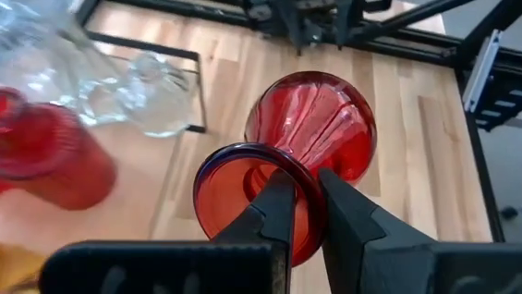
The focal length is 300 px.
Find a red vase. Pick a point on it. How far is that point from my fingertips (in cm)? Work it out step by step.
Where the fingertips would meet: pixel (308, 182), depth ~ 11.0 cm
Red vase: pixel (43, 154), depth ~ 18.9 cm
Forward = object depth - fingertip depth = 18.9 - 11.0 = 7.9 cm
Right of the fingertips ~ -16.2 cm
Down from the fingertips ~ -0.3 cm
Straight-line distance = sqrt(forward**2 + right**2 + down**2) = sqrt(7.9**2 + (-16.2)**2 + (-0.3)**2) = 18.0 cm
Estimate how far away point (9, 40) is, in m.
0.228
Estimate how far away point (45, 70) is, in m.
0.262
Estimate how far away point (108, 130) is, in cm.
30.1
